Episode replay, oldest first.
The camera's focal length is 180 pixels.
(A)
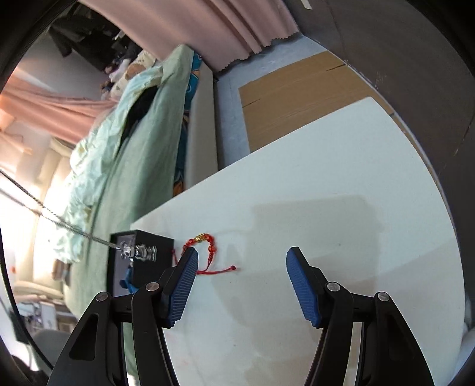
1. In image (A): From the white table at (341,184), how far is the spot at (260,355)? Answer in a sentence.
The segment joining the white table at (341,184) and the spot at (260,355) has a length of 17.2 cm.
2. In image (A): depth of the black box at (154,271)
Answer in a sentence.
The range from the camera to the black box at (154,271) is 19.7 cm.
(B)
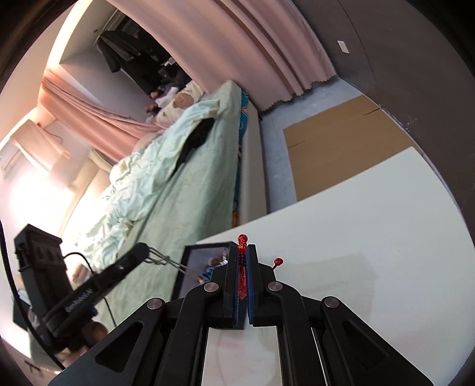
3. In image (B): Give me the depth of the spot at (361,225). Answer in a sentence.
The spot at (361,225) has a depth from the camera of 18.9 cm.
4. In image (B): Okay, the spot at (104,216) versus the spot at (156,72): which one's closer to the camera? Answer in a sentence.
Between the spot at (104,216) and the spot at (156,72), the one closer to the camera is the spot at (104,216).
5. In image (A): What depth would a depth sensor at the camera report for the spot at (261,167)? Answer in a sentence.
The spot at (261,167) has a depth from the camera of 19.0 cm.
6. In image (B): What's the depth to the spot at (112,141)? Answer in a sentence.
The spot at (112,141) has a depth from the camera of 171.3 cm.
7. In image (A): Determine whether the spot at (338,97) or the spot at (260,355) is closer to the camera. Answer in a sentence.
Between the spot at (338,97) and the spot at (260,355), the one closer to the camera is the spot at (260,355).
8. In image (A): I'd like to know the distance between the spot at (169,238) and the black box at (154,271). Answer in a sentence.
The spot at (169,238) and the black box at (154,271) are 4.9 cm apart.
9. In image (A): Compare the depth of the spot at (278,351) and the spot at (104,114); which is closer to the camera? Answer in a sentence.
Between the spot at (278,351) and the spot at (104,114), the one that comes first in depth is the spot at (278,351).
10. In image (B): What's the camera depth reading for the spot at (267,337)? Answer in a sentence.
The depth of the spot at (267,337) is 18.5 cm.
